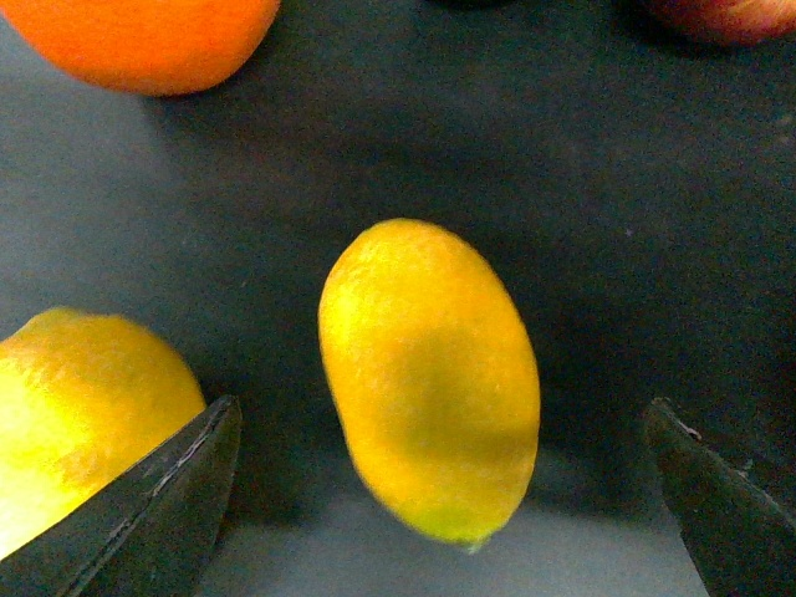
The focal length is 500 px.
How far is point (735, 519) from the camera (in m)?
0.07
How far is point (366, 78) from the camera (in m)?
0.19
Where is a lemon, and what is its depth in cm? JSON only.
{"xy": [429, 379], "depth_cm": 11.2}
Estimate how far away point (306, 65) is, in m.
0.19
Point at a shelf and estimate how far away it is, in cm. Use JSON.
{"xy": [585, 187], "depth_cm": 17.5}
